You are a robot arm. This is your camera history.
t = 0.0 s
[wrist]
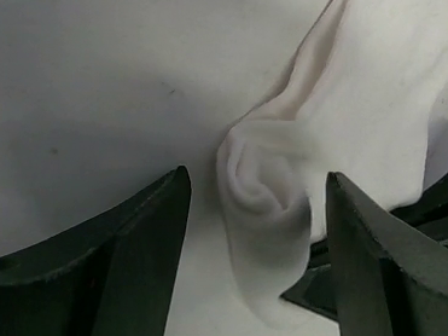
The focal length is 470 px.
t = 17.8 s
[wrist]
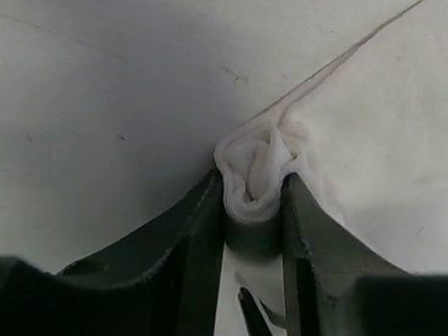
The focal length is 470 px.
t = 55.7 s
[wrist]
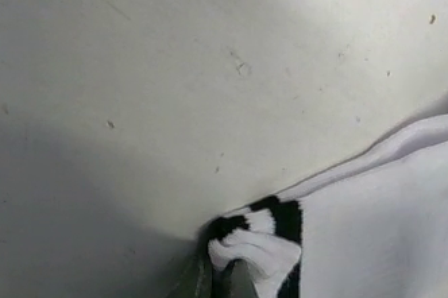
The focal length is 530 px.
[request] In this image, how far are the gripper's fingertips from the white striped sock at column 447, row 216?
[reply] Approximately 120 millimeters.
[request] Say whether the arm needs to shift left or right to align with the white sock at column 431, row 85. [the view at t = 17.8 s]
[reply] Right.
